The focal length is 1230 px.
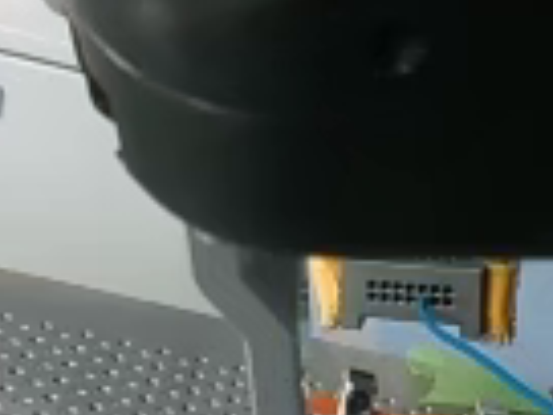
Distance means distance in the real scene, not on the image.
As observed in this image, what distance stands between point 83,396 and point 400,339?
0.26m

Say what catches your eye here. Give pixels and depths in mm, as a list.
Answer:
- connector (412,294): 385 mm

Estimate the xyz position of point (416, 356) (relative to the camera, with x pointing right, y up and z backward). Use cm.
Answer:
(7.9, -8.3, -69.0)

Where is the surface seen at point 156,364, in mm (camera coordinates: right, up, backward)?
(-60, -78, -619)

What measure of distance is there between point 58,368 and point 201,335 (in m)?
0.10

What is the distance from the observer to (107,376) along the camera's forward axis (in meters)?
0.59

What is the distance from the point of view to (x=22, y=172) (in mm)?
1169

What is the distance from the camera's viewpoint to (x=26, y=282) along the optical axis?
0.69 metres

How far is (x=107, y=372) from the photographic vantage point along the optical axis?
59.9 cm

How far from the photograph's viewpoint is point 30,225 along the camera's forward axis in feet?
3.88

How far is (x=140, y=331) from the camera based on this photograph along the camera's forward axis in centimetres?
65.6

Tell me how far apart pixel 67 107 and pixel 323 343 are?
52.9cm

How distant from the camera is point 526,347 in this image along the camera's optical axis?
776 millimetres

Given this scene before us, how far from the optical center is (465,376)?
0.67 metres
